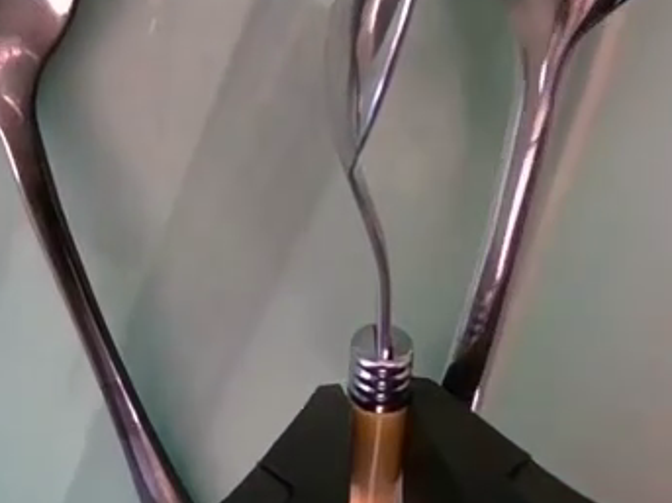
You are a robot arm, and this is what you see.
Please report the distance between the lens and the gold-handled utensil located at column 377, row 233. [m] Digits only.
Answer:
0.109
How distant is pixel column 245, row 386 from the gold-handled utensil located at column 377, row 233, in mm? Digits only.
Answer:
40
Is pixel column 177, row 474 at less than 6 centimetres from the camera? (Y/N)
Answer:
N
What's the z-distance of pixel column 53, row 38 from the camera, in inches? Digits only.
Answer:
3.8
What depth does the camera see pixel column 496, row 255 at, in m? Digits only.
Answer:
0.109
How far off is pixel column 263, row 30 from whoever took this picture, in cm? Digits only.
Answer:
9.8
